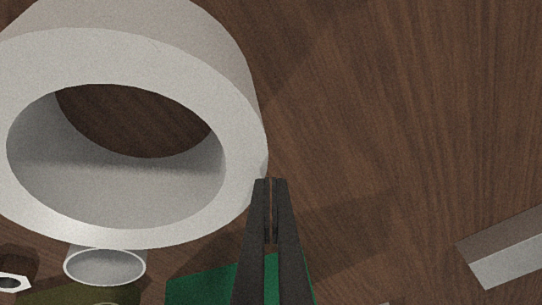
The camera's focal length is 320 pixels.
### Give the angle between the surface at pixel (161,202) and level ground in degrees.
90

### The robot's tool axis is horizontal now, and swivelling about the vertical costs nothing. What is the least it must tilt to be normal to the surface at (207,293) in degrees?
0

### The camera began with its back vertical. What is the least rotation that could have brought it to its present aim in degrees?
47

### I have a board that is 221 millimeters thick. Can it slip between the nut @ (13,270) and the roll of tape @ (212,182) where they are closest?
No.

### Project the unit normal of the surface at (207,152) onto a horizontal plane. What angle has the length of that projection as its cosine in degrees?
0

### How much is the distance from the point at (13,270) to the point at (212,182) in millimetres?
170

